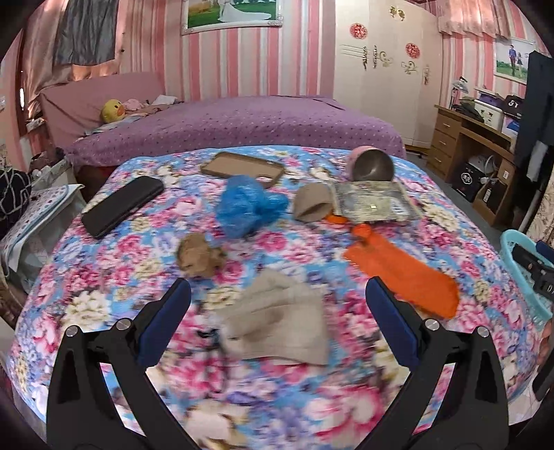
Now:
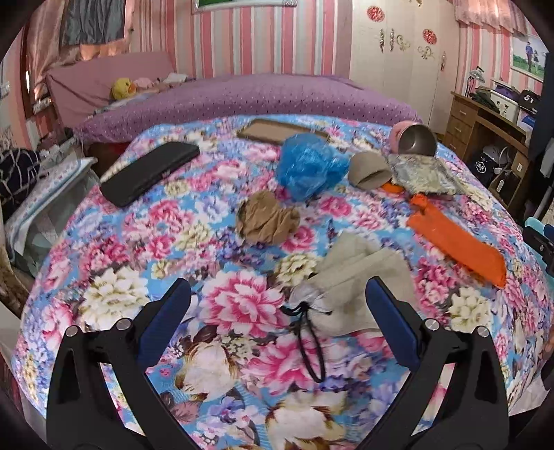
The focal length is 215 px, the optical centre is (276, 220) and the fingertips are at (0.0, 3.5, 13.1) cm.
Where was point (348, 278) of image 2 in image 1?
[252, 311]
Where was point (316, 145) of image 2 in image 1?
[247, 187]
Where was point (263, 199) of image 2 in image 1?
[190, 240]
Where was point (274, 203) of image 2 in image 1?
[200, 244]
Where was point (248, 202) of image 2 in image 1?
[184, 242]
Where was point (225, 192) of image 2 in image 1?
[178, 229]
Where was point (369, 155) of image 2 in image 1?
[313, 188]
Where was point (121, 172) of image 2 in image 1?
[99, 204]
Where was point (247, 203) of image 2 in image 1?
[183, 243]
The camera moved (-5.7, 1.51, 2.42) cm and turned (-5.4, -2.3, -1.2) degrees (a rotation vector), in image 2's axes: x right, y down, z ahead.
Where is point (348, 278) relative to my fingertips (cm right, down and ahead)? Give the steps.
Match in image 1: (252, 311)
Lens distortion: too large to triangulate
Depth ≈ 12.4 cm
Right of the camera ≈ 4.4 cm
Down from the camera ≈ 3.6 cm
From the fingertips = (right, down, depth) - fingertips = (4.4, 3.6, 12.4) - (0.0, 3.5, 13.1) = (4.4, 0.1, -0.7) cm
Would closing now pinch that exact spot? maybe
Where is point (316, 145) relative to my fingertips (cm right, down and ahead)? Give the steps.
Match in image 1: (247, 187)
Lens distortion: small
Without the rotation = (247, 187) rotated by (5.4, 2.3, 1.2) degrees = (256, 166)
Shift in x = 256 - 316 = -60 px
Pixels from centre = 256 - 276 = -20 px
Depth = (focal length · move right - pixels from centre · move ahead) / shift = (215 · (-5.7) - (-20) · 2.42) / (-60) = (-1225.5 - (-48.4)) / (-60) = -1177.1 / (-60) = 19.6 cm
Right of the camera ≈ 3.9 cm
Down from the camera ≈ -7.3 cm
From the fingertips = (right, down, depth) - fingertips = (3.9, -7.3, 19.6) - (0.0, 3.5, 13.1) = (3.9, -10.8, 6.5) cm
Would closing now pinch that exact spot? no
